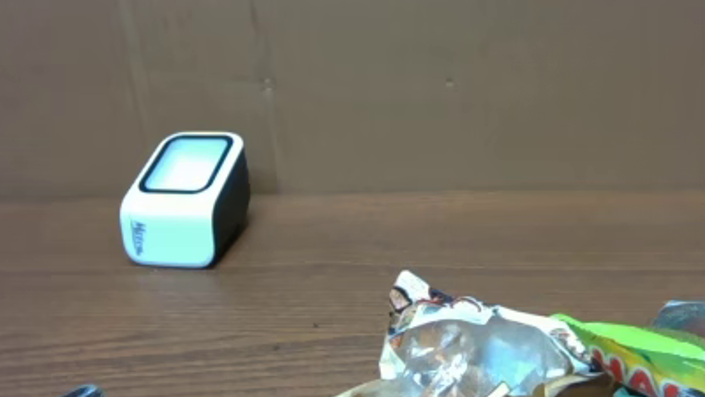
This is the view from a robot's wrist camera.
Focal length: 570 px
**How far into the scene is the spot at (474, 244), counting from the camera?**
~518 millimetres.

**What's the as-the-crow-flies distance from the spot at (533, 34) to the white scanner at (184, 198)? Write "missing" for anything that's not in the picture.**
~368 millimetres.

